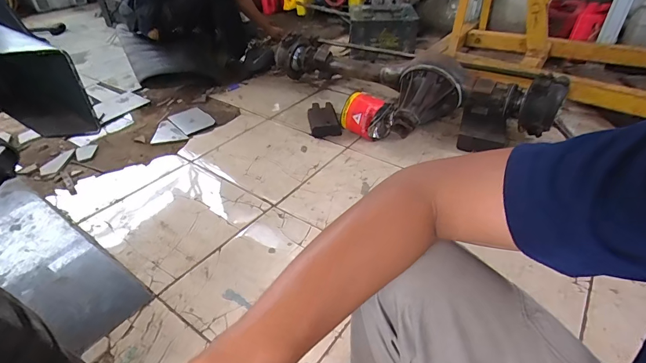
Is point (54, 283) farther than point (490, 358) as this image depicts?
Yes

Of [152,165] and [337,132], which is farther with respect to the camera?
[337,132]

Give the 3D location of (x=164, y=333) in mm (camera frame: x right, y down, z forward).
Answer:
(-346, 332, 800)

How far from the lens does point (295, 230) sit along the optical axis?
1059 mm

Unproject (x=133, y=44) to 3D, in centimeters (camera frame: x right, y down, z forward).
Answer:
(-86.7, -62.5, 167.9)

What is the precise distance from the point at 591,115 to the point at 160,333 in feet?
5.312

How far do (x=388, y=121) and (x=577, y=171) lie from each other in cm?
122.3

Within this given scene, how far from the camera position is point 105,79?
190.1 cm

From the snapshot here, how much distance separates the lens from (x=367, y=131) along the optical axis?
4.527 feet

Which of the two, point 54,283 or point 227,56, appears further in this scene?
point 227,56

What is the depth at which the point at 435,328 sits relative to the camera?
0.311 meters

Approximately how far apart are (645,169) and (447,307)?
0.168m

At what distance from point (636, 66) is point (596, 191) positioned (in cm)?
189.9

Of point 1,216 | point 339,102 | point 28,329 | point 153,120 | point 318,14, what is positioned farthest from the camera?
point 318,14

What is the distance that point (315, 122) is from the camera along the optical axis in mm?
1470

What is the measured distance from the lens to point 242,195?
1.189m

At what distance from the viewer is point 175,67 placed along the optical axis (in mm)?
1769

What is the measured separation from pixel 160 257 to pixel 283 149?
0.587 m

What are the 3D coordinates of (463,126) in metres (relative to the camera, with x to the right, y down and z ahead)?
(0.538, -0.210, 1.402)

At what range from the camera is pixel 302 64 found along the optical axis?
5.762ft

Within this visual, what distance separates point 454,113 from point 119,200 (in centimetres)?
131.3

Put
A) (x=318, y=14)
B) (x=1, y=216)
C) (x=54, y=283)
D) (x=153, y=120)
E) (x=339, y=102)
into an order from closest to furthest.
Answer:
(x=54, y=283) → (x=1, y=216) → (x=153, y=120) → (x=339, y=102) → (x=318, y=14)

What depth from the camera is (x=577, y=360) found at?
313mm
